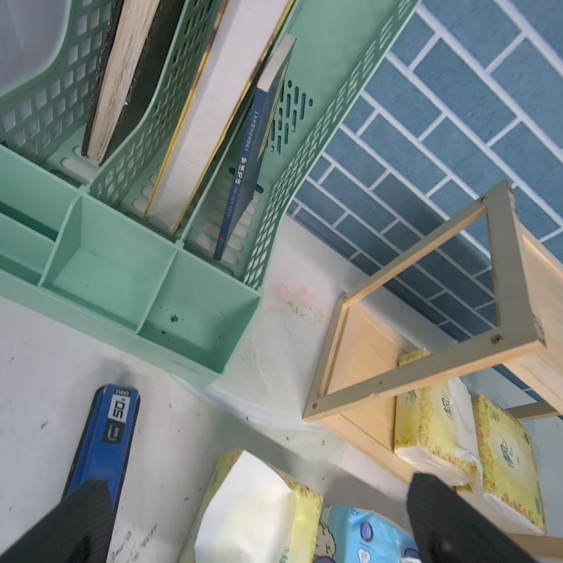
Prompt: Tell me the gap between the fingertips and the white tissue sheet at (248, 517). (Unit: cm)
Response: 17.8

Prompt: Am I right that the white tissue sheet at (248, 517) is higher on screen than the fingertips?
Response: no

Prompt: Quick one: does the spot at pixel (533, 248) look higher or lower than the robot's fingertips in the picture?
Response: higher

